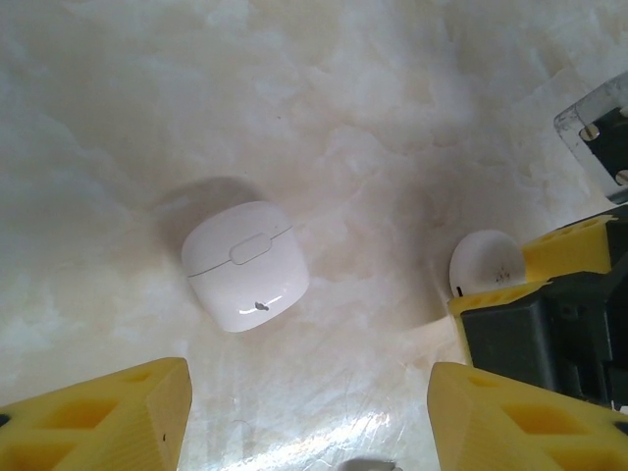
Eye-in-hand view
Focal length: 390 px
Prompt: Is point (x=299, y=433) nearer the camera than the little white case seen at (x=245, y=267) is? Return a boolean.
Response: false

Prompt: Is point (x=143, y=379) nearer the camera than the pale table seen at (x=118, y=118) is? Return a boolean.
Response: true

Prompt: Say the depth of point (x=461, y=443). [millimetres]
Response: 75 mm

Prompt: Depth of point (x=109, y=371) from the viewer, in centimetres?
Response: 14.0 cm

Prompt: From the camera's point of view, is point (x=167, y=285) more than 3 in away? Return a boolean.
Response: true

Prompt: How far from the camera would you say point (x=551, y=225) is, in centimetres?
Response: 26.2 cm

